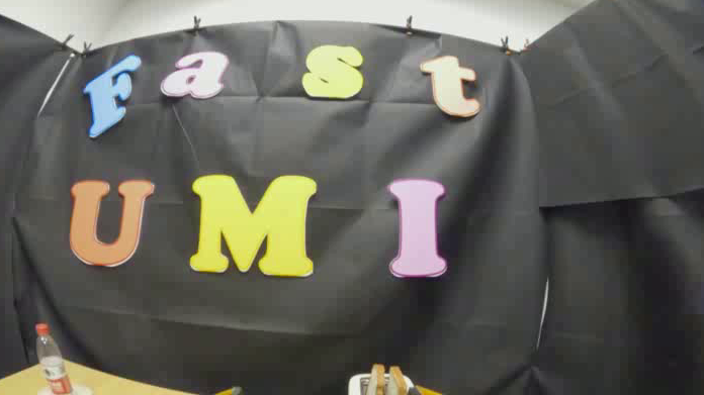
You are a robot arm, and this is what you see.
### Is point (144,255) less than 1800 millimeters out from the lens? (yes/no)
yes

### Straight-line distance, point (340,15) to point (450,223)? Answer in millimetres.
1042

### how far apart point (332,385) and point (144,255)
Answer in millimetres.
683

